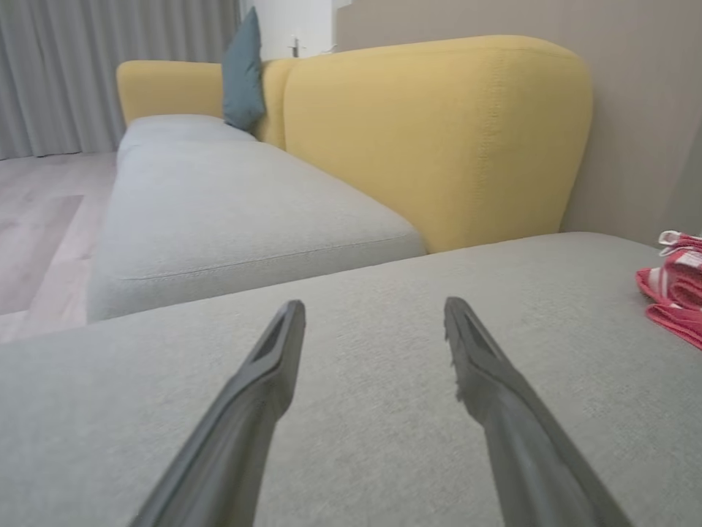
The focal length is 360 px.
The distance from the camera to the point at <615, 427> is 0.22 meters.
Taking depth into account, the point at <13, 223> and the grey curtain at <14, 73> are 1.91 meters apart.
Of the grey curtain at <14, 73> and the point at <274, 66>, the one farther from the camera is the grey curtain at <14, 73>.
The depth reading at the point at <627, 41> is 0.62 meters.
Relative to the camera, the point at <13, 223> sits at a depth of 1.58 meters.
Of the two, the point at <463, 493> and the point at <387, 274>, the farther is the point at <387, 274>.
